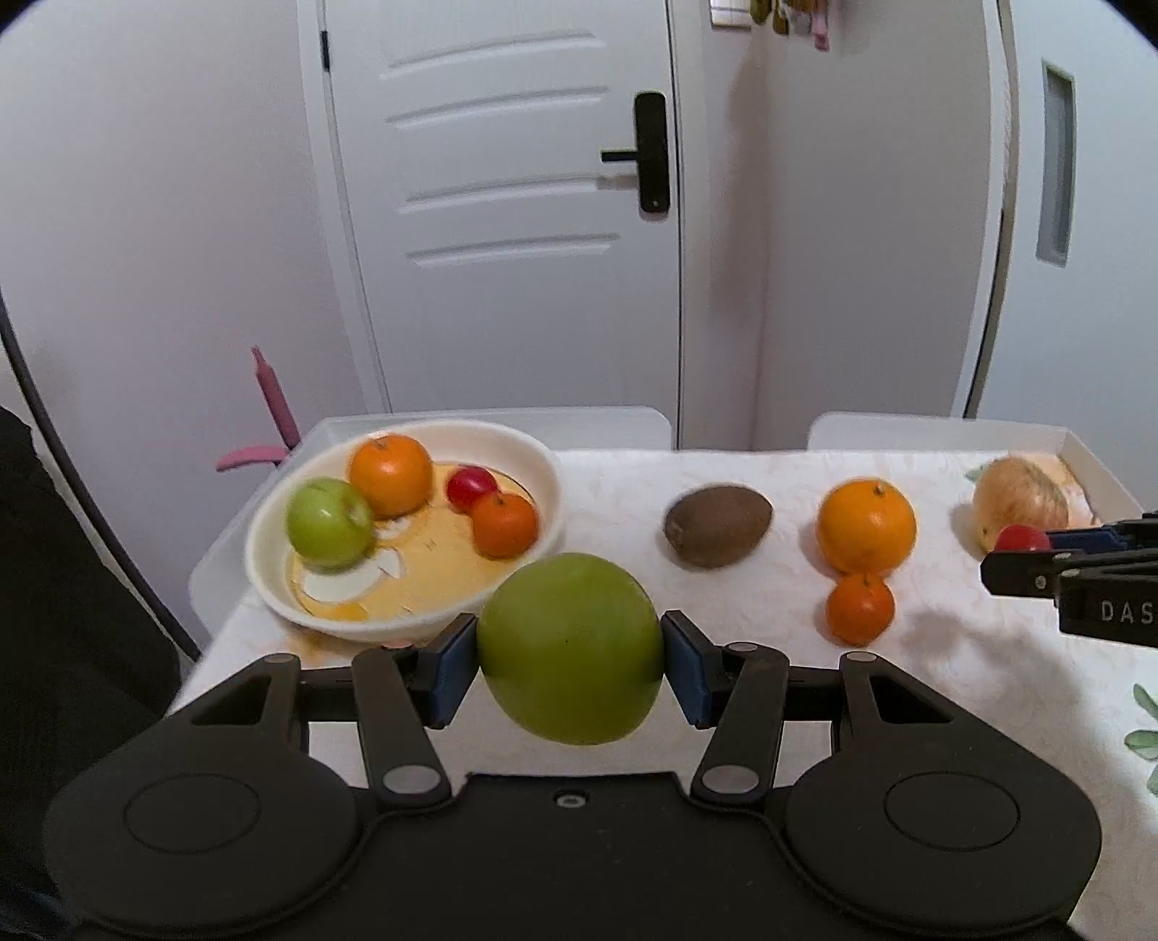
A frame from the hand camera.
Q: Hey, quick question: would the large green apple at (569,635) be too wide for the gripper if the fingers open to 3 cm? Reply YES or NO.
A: YES.
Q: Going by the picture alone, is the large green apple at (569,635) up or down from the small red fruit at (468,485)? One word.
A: Down.
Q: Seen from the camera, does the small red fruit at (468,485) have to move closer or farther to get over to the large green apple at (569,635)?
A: Closer.
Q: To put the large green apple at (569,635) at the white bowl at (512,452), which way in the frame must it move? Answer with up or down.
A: Up.
